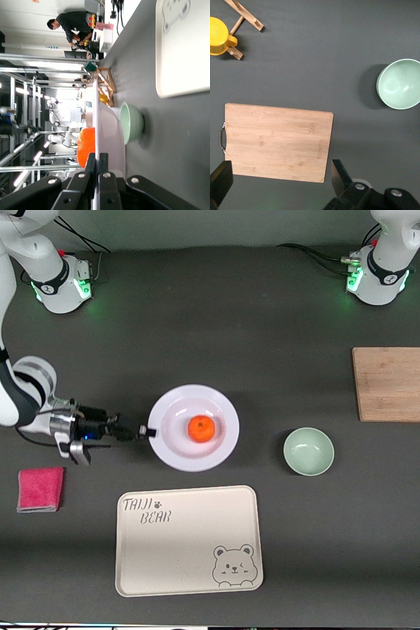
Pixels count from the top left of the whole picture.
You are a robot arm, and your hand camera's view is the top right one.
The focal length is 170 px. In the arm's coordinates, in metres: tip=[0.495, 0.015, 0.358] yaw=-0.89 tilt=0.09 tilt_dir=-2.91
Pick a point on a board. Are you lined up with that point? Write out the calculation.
Board: pixel (278, 141)
Going straight down, the gripper lands at: (294, 106)
Offset right in the image ≈ -0.052 m
Offset up in the image ≈ -0.110 m
Image right, in the arm's axes = (cos(yaw), sin(yaw)) = (cos(-0.89), sin(-0.89)) = (0.629, -0.777)
Image up, in the arm's axes = (-sin(yaw), cos(yaw)) = (0.777, 0.629)
Move = offset right · image right + offset up · image up = -0.052 · (0.629, -0.777) + (-0.110) · (0.777, 0.629) = (-0.118, -0.029) m
New position = tip + move = (0.495, 0.015) + (-0.118, -0.029) = (0.377, -0.014) m
Length of the move = √((-0.118)² + (-0.029)²) = 0.122 m
Lined up (within 0.02 m)? 0.122 ≥ 0.02, so no
